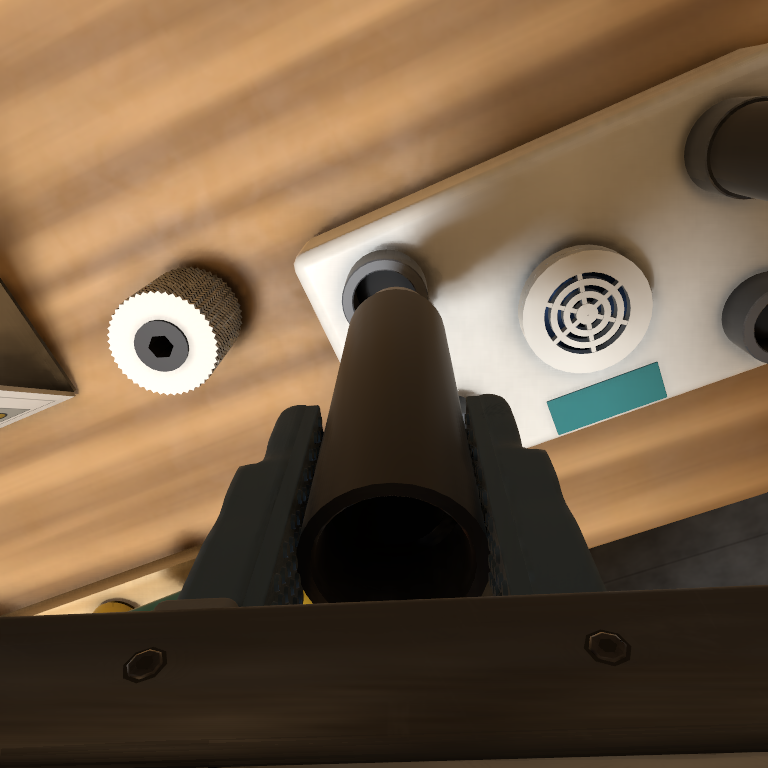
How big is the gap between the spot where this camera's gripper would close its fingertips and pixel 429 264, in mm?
162

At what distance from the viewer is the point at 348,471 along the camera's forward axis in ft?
0.387

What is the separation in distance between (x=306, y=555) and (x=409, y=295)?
0.127 metres

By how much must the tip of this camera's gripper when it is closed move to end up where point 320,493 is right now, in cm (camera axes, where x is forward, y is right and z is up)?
(-4.4, -1.5, -0.8)

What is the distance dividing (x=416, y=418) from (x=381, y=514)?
30 mm

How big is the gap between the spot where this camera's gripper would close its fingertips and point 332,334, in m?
0.168

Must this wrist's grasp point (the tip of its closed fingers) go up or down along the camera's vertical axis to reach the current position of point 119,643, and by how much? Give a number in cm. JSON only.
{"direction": "down", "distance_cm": 1.7}

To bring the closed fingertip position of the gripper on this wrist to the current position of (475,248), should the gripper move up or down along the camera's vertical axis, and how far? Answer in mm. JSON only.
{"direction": "up", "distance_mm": 79}

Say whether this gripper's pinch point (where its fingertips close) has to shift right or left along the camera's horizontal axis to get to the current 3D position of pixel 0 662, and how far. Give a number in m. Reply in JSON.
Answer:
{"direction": "left", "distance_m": 0.047}

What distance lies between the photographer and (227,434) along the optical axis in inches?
16.16

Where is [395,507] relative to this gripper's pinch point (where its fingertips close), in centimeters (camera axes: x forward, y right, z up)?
(-0.8, 0.0, -1.8)

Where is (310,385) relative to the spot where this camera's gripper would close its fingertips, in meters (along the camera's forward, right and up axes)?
(0.231, -0.050, 0.012)

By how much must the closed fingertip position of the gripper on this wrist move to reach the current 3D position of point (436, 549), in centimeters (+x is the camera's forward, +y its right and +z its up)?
(-2.3, 0.9, -2.4)

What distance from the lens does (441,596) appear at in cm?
12.6

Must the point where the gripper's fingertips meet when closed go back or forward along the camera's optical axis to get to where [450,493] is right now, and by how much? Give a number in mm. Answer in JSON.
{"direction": "back", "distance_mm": 50}

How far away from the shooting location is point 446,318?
0.318 metres

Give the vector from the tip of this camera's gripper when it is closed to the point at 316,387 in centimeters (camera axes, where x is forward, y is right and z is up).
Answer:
(23.2, -4.6, 1.1)

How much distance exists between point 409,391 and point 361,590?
0.151 feet

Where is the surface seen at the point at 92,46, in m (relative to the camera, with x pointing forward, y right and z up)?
(0.321, -0.151, 0.174)

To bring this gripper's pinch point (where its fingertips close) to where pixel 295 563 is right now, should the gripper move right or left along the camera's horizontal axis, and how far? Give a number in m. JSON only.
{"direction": "left", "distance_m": 0.019}
